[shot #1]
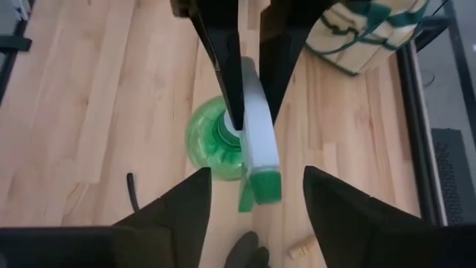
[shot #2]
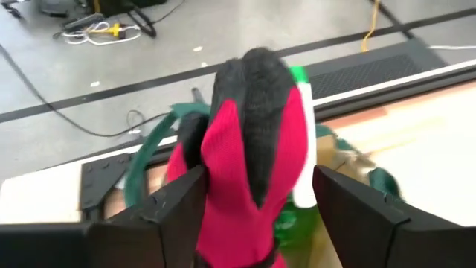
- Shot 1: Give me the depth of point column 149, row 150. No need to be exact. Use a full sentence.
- Looking through the camera, point column 149, row 150 is about 40 cm away.
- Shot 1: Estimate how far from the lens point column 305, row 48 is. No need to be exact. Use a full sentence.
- The camera depth at point column 305, row 48 is 47 cm.
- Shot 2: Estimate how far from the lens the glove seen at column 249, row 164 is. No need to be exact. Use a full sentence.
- The glove seen at column 249, row 164 sits 10 cm from the camera.
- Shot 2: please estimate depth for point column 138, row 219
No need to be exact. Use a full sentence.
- The z-distance from the camera to point column 138, row 219 is 6 cm.
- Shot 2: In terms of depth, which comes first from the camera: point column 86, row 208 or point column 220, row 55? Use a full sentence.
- In the comparison between point column 86, row 208 and point column 220, row 55, the closer to the camera is point column 86, row 208.
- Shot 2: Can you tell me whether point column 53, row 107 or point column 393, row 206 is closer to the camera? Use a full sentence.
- Between point column 53, row 107 and point column 393, row 206, the one closer to the camera is point column 393, row 206.
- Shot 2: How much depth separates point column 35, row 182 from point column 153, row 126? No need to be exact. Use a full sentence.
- How much farther point column 153, row 126 is than point column 35, row 182 from the camera: 109 cm.
